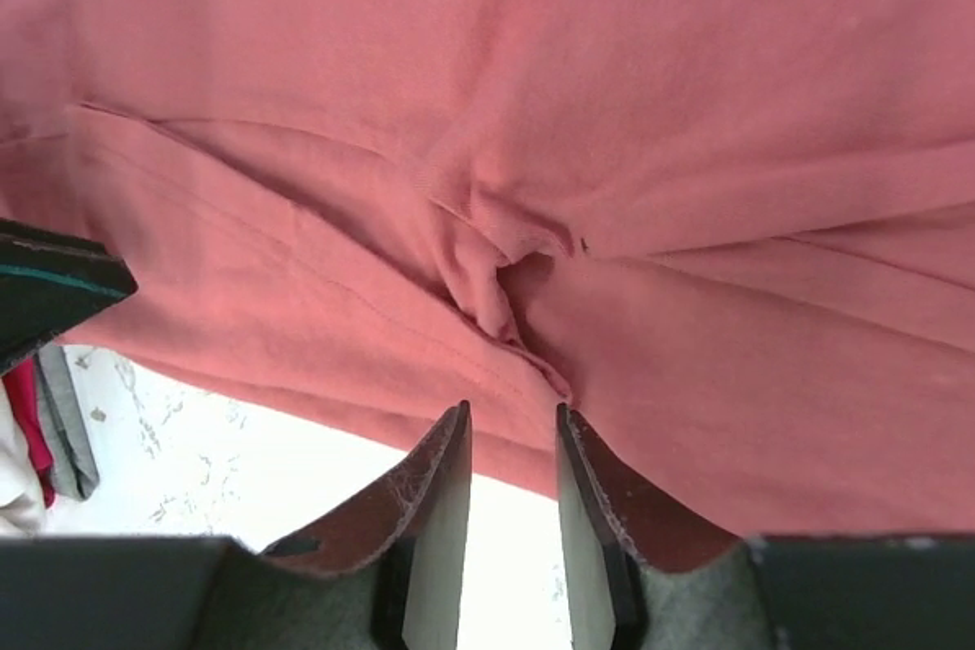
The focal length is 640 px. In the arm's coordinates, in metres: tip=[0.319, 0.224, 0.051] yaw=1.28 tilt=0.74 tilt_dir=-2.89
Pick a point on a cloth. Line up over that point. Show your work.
Cloth: pixel (74, 472)
Where the gripper would land: (556, 387)
Offset right in the picture ≈ -0.248 m
Offset up in the picture ≈ -0.081 m
Picture right, in the arm's axes = (cos(yaw), sin(yaw)) = (cos(1.28), sin(1.28)) = (0.287, 0.958)
Picture up, in the arm's axes = (-sin(yaw), cos(yaw)) = (-0.958, 0.287)
Move = offset right · picture right + offset up · picture up = -0.248 · (0.287, 0.958) + (-0.081) · (-0.958, 0.287) = (0.006, -0.261) m
Goal = tip + move = (0.319, 0.224) + (0.006, -0.261) = (0.325, -0.037) m
Distance to move = √(0.006² + (-0.261)²) = 0.261 m
Already lined up (within 0.02 m)? 0.261 ≥ 0.02, so no
